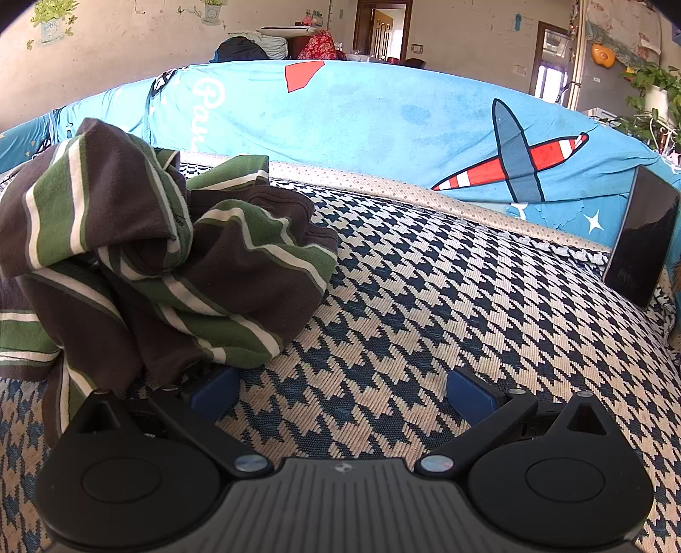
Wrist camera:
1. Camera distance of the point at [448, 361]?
It's 0.16 metres away.
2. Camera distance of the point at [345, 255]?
It's 0.24 metres away.
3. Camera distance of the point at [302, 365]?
It's 0.16 metres away.
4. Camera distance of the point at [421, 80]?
It's 0.32 metres away.
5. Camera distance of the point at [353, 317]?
It's 0.19 metres away.
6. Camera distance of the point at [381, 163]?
It's 0.36 metres away.
